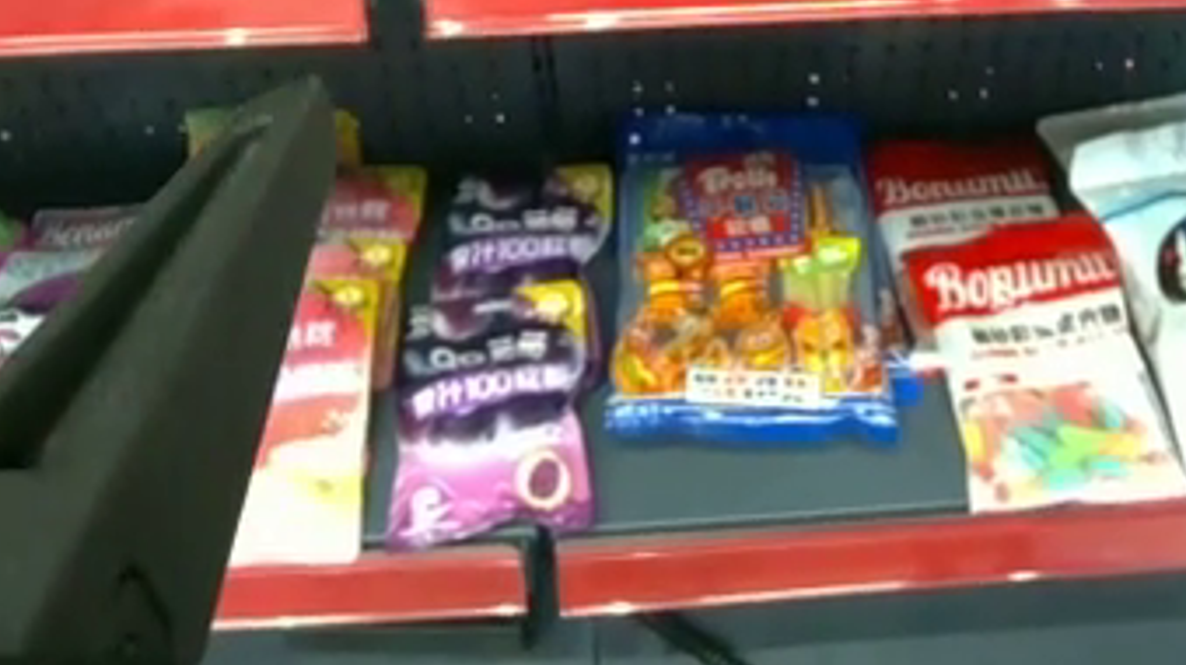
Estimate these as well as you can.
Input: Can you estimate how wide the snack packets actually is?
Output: ~15.1 cm
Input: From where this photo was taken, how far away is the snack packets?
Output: ~69.1 cm
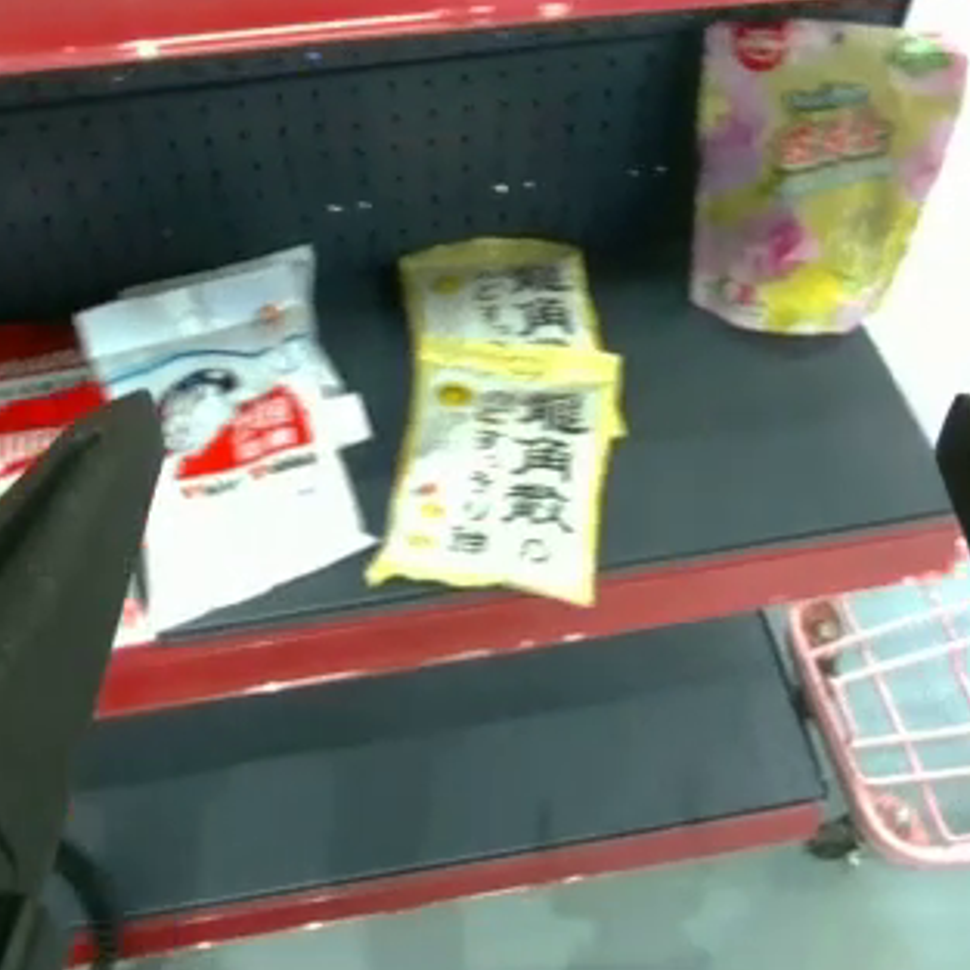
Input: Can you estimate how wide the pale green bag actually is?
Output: ~15.3 cm
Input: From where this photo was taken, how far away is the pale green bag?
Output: ~66.5 cm
